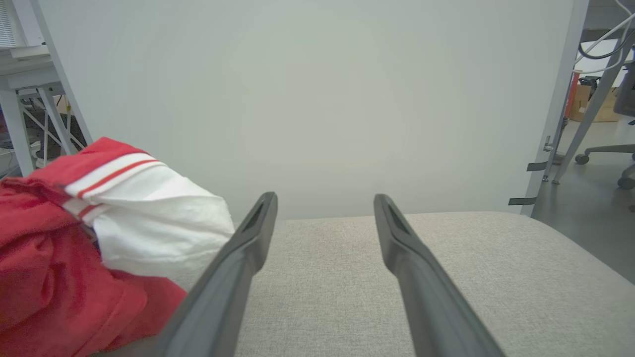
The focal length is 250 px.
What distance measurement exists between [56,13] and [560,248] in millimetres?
1097

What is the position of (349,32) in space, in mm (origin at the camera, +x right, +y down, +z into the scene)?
(64, -285, 475)

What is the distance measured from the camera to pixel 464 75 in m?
0.48

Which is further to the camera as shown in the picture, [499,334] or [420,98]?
[420,98]

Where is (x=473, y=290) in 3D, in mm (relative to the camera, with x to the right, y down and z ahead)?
(177, 129, 271)

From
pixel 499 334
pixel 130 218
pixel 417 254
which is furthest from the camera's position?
pixel 499 334

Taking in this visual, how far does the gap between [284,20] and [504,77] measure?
457mm

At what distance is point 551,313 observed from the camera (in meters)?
0.24

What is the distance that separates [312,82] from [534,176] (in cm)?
55.7

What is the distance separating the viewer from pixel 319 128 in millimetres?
556

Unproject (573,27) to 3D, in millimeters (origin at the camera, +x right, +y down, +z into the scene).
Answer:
(483, -283, 427)

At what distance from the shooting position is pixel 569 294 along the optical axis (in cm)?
25.7

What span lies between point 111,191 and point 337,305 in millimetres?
231

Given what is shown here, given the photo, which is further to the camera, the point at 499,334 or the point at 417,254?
the point at 499,334

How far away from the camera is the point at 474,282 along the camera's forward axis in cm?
28.0

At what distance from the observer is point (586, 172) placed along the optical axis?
1.40 m

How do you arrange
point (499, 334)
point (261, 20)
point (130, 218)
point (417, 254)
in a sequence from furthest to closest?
point (261, 20) > point (499, 334) > point (130, 218) > point (417, 254)

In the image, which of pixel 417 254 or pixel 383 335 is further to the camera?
pixel 383 335

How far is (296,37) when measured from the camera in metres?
0.49

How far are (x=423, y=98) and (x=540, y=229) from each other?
31.3 cm

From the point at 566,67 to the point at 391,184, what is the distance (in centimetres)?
41.4

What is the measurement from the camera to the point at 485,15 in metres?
0.44

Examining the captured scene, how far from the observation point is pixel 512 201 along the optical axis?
579 millimetres
